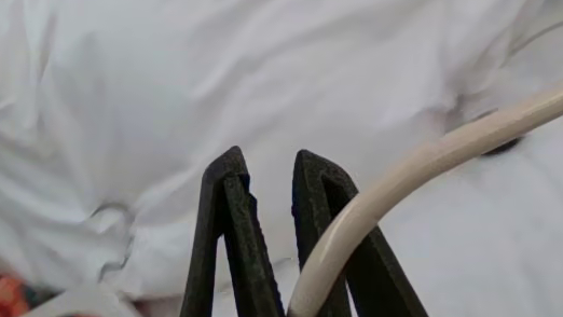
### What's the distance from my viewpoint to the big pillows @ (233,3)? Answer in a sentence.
I'd estimate 757 mm.

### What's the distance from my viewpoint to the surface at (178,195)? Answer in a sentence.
I'd estimate 771 mm.

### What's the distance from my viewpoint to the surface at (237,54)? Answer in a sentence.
I'd estimate 741 mm.

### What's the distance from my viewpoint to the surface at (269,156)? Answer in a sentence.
I'd estimate 749 mm.

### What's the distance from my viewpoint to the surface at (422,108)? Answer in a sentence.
I'd estimate 785 mm.

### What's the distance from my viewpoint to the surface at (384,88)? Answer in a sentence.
I'd estimate 768 mm.

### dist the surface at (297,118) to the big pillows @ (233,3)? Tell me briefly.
approx 143 mm

